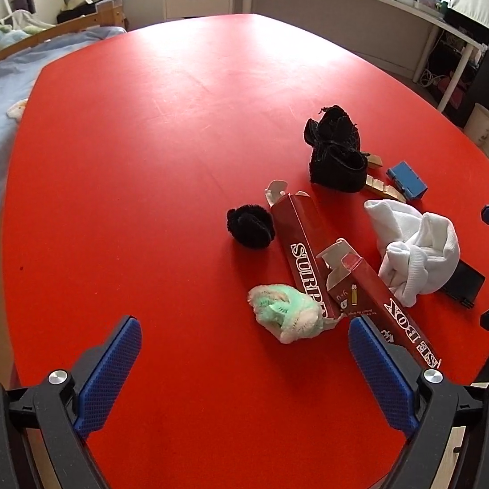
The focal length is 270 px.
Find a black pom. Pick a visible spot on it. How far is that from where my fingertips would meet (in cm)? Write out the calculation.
Where the fingertips would meet: at (245, 317), depth ≈ 13.1 cm
Black pom: at (251, 227), depth ≈ 14.0 cm
Forward = object depth - fingertip depth = 14.0 - 13.1 = 0.9 cm
Right of the fingertips ≈ 0.3 cm
Down from the fingertips ≈ -4.5 cm
Total distance = √(forward² + right² + down²) = √(0.9² + 0.3² + (-4.5)²) = 4.6 cm
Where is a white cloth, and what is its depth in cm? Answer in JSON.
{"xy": [419, 248], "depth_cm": 11.7}
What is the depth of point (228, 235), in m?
0.164
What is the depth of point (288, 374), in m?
0.124
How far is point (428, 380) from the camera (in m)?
0.064
